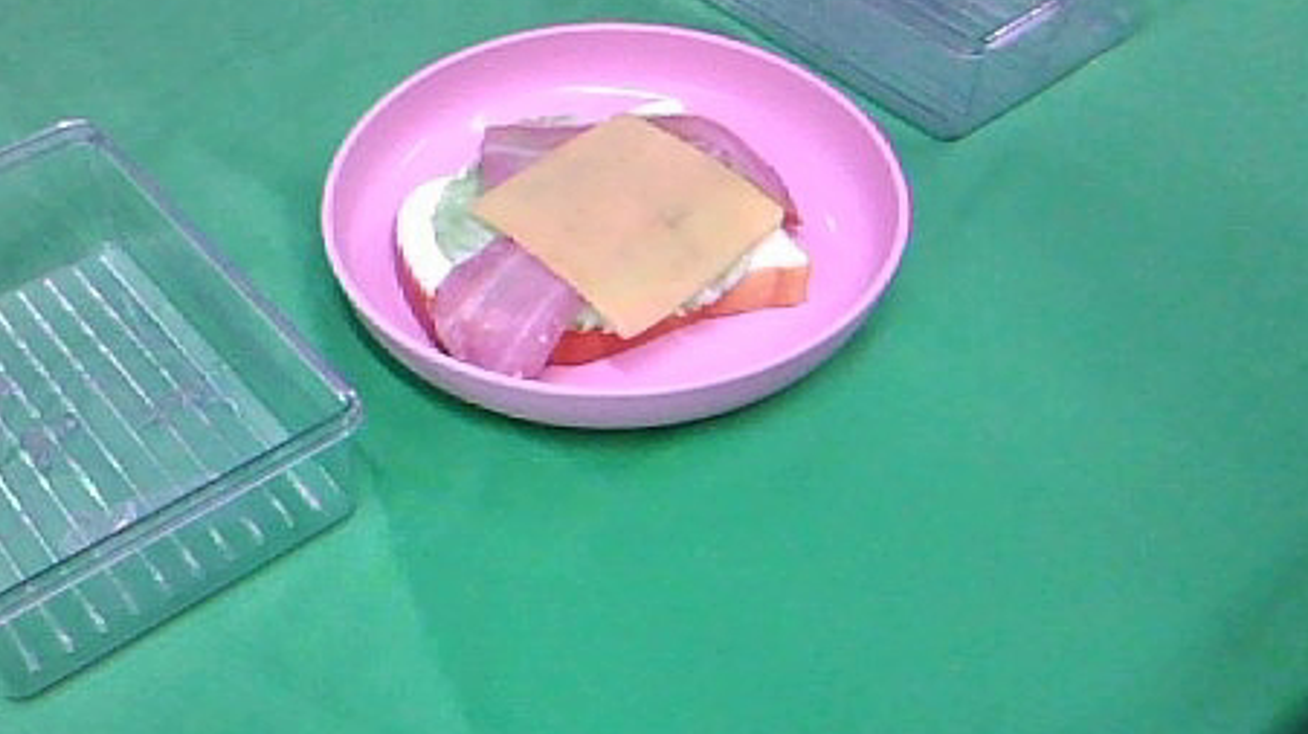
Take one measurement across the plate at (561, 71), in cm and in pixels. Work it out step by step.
Actual size ≈ 20.8 cm
Opposite edges: (323, 226), (909, 226)
Size in the image = 909 - 323 = 586 px
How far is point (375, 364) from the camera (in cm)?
50.8
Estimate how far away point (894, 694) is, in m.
0.41
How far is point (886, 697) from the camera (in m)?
0.41
